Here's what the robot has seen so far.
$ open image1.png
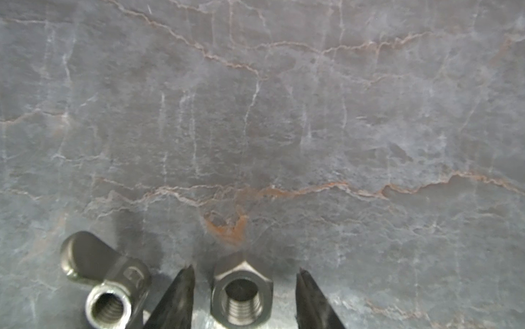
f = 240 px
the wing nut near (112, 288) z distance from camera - 8.6 cm
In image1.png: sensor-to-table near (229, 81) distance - 9.7 cm
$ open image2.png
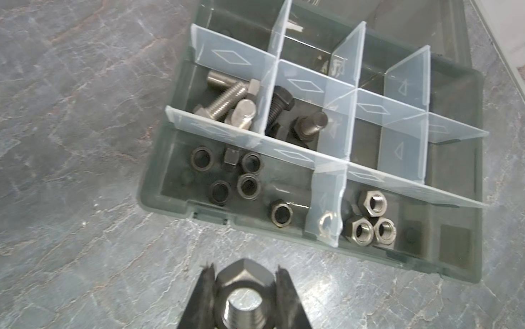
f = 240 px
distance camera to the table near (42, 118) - 18.8 cm
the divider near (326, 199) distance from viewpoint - 21.3 cm
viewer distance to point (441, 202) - 25.7 cm
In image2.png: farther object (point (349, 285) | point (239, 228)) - point (349, 285)
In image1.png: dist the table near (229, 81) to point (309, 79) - 3.4 cm
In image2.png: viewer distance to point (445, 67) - 25.8 cm
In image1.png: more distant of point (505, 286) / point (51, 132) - point (505, 286)
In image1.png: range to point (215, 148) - 10.0 cm
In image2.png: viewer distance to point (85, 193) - 19.3 cm
